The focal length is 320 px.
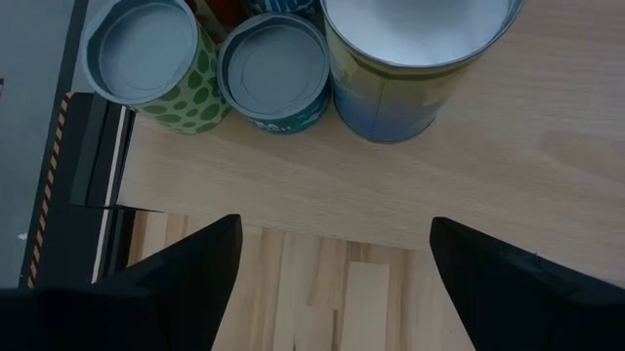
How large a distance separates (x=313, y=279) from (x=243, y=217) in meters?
0.16

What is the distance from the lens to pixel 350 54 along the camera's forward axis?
0.351 feet

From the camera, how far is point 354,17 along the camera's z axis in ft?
0.34

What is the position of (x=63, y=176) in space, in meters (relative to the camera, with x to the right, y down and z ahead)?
(-1.046, -0.007, 1.302)

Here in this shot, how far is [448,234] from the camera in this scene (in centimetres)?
9.6

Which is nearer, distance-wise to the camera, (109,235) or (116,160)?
(116,160)

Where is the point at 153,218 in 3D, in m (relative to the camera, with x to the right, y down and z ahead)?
(-0.186, 0.047, 0.363)

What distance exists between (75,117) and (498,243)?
5.515ft

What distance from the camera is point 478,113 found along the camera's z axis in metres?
0.19

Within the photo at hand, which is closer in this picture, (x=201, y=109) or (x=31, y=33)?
(x=201, y=109)

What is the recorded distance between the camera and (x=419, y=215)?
0.612 ft

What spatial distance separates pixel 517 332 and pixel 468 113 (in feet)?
0.49

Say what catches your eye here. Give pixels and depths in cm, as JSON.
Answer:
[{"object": "cans", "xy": [275, 67], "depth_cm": 18.2}]

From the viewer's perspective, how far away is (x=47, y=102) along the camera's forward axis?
1.39 meters

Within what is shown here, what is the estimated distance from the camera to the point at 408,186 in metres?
0.19

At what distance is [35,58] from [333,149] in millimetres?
1863

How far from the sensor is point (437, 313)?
313 mm

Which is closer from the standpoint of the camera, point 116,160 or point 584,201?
point 584,201
